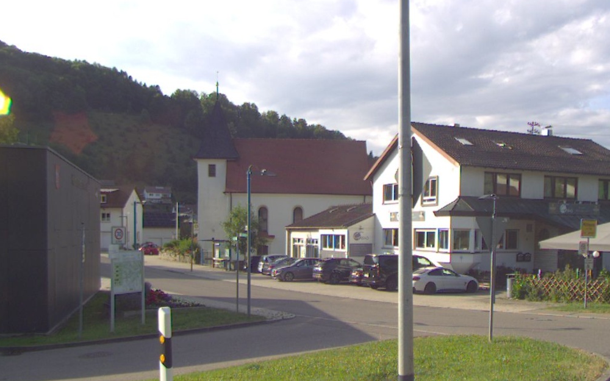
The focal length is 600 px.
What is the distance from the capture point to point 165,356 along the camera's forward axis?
1329cm

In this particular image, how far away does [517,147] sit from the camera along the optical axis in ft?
130

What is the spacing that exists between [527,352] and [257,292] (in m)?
20.4

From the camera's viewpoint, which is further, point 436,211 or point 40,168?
point 436,211

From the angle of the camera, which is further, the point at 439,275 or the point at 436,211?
the point at 436,211

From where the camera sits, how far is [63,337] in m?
16.4

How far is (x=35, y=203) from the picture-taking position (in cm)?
1887

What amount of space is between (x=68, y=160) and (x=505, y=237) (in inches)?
1144

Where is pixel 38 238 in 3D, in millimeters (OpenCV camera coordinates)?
(-8357, 1446, 18876)

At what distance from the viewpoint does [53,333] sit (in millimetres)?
17379

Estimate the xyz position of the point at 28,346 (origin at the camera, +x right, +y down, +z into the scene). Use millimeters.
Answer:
(-7427, 4016, 15856)

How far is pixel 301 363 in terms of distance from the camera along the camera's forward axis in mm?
10761

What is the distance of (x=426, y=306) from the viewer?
21901 millimetres

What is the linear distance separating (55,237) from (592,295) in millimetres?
21275

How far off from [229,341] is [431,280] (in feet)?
60.7

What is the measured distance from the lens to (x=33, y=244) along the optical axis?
741 inches

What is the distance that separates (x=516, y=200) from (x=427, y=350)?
90.1ft

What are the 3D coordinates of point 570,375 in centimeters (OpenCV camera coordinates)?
(351, 234, 770)

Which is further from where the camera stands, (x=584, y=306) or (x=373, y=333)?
(x=584, y=306)

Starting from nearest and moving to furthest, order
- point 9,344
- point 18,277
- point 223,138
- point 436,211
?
point 9,344, point 18,277, point 436,211, point 223,138

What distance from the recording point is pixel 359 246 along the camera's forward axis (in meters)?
43.9

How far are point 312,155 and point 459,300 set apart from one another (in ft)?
153

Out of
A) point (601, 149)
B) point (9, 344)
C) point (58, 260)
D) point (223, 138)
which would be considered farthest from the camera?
point (223, 138)
